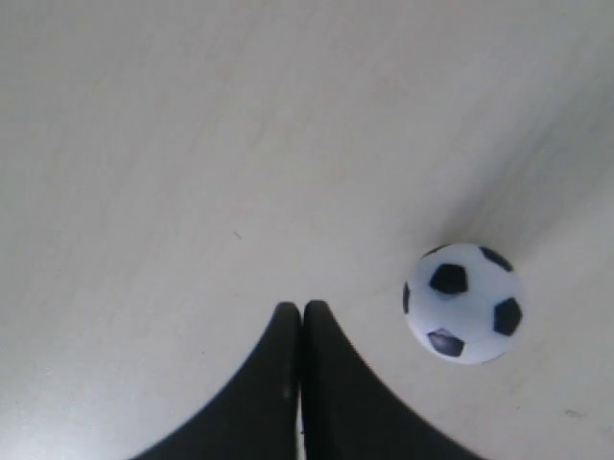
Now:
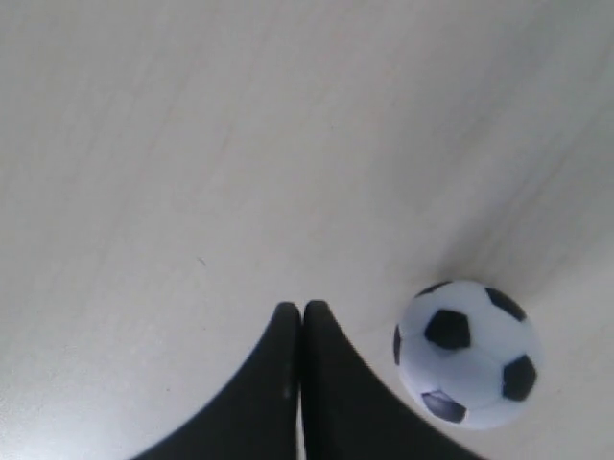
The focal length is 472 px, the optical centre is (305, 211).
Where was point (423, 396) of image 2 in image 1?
[429, 335]
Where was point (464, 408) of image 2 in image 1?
[463, 342]
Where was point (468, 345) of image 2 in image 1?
[466, 290]
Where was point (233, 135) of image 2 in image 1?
[264, 123]
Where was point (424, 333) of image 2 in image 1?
[429, 283]
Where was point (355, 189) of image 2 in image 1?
[368, 167]
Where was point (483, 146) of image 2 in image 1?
[476, 127]
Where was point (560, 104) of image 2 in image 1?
[540, 91]
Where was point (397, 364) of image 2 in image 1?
[406, 313]
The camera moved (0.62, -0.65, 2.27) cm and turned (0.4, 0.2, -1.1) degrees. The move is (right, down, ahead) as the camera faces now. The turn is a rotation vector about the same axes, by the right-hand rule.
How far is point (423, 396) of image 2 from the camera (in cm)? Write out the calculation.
Same point in image 1: (429, 335)
Lens distortion: small
Corrected for the turn = (429, 335) rotated by (-0.4, -0.2, 1.1) degrees = (425, 341)
Disparity in y = 341 - 396 = -55 px
Pixels from centre = 341 - 211 = 130 px
Depth = (focal length * move down - pixels from centre * move ahead) / disparity = (472 * (-0.65) - 130 * 2.27) / (-55) = (-306.8 - 295.1) / (-55) = -601.9 / (-55) = 10.9 cm
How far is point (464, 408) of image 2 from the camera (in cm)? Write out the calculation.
Same point in image 1: (463, 342)
Lens distortion: small
Corrected for the turn = (463, 342) rotated by (-0.4, -0.2, 1.1) degrees = (459, 348)
Disparity in y = 348 - 408 = -60 px
Pixels from centre = 348 - 211 = 137 px
Depth = (focal length * move down - pixels from centre * move ahead) / disparity = (472 * (-0.65) - 137 * 2.27) / (-60) = (-306.8 - 310.99) / (-60) = -617.79 / (-60) = 10.3 cm
